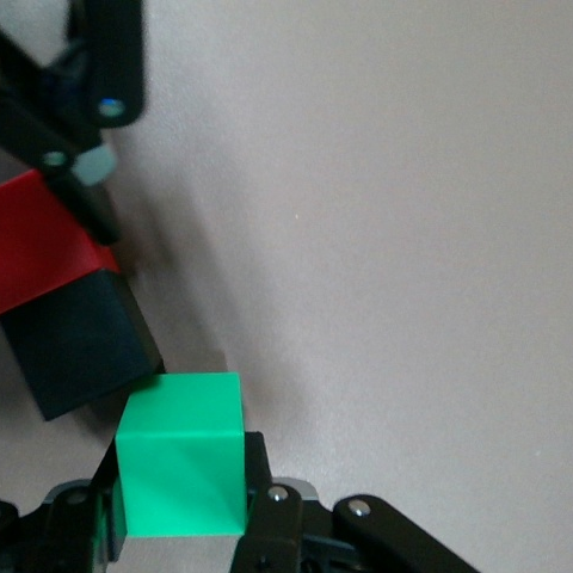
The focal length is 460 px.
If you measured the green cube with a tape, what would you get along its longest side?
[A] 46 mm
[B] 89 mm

[A] 46 mm

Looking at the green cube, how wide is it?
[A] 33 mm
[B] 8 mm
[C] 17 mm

[A] 33 mm

